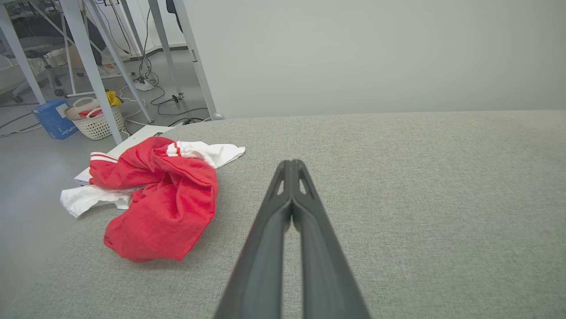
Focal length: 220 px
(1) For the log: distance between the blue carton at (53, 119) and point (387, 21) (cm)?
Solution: 170.9 centimeters
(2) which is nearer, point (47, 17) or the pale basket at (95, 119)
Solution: the pale basket at (95, 119)
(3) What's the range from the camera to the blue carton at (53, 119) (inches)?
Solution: 46.3 inches
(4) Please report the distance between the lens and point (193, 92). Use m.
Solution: 1.631 meters
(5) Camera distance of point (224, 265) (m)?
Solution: 0.220 meters
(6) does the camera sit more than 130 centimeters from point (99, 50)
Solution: yes
